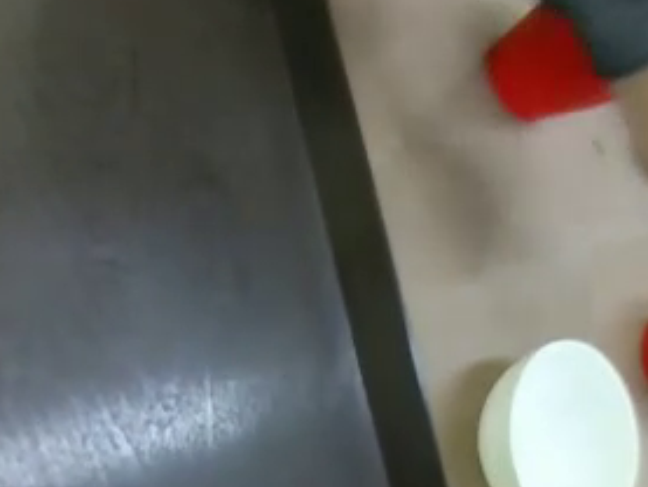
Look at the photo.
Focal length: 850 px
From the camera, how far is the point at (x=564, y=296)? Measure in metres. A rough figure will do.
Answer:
About 0.55 m
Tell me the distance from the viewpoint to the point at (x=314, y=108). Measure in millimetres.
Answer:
About 451 mm
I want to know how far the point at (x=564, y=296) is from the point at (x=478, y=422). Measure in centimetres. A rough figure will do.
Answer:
About 12 cm
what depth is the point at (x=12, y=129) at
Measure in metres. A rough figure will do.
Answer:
About 0.36 m
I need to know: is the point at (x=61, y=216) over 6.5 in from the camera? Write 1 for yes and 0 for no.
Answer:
1
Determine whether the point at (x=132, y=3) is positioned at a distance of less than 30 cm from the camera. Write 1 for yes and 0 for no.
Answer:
0
